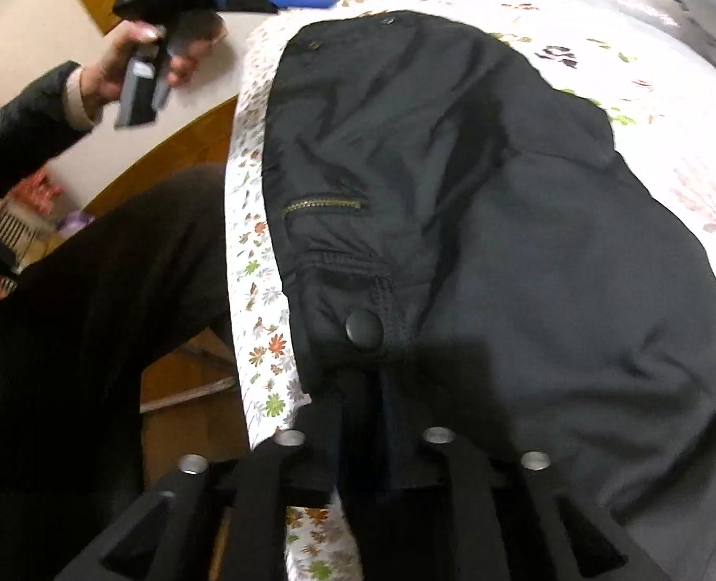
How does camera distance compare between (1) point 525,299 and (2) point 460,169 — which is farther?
(2) point 460,169

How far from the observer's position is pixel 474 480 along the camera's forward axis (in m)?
0.061

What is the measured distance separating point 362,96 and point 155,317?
10.77 inches

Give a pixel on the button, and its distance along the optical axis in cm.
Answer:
[363,328], 13.3 cm

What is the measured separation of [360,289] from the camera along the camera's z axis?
140 mm

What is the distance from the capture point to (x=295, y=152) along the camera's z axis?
19.3 centimetres

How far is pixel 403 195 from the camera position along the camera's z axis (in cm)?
15.7

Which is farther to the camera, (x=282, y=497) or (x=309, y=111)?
(x=309, y=111)

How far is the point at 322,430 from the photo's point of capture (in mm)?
87

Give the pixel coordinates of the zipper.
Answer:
[323, 203]

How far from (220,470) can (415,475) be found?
5.2 centimetres

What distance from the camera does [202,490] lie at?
0.191ft

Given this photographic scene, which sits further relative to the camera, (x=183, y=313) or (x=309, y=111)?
(x=183, y=313)

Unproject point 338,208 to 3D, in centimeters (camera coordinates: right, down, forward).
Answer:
(-1.0, -4.2, 15.7)

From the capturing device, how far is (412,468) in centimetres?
7.1

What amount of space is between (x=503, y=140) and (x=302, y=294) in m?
0.140

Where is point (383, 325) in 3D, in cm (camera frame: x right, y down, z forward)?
(1.0, 1.5, 13.2)

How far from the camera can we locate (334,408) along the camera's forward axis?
0.098 meters

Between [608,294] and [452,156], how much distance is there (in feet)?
0.356
